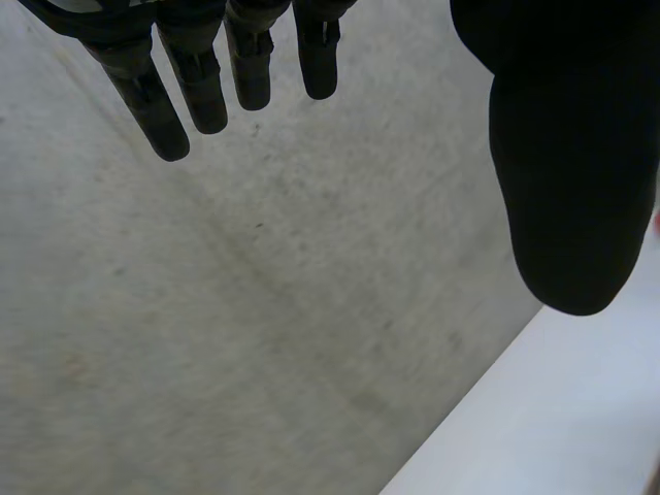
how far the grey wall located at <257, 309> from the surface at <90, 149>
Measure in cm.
Approximately 36.7cm.

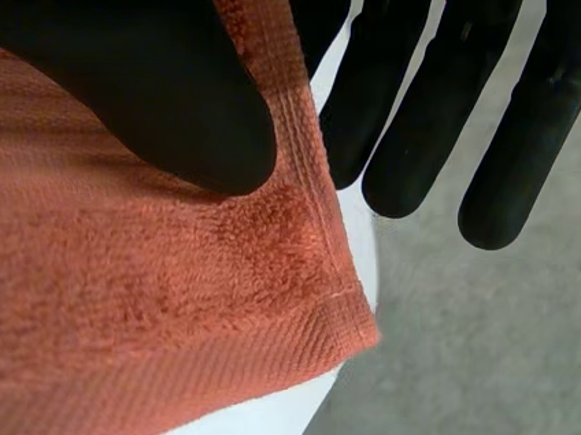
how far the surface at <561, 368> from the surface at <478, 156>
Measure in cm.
Approximately 23.4cm.

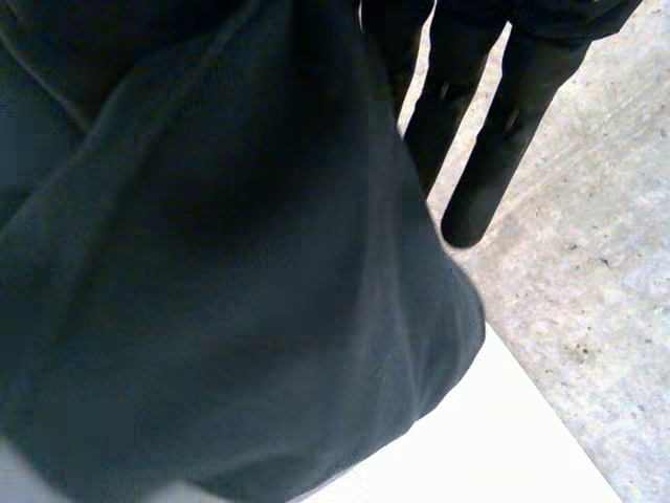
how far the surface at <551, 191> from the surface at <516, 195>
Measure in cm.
Approximately 4.5cm.

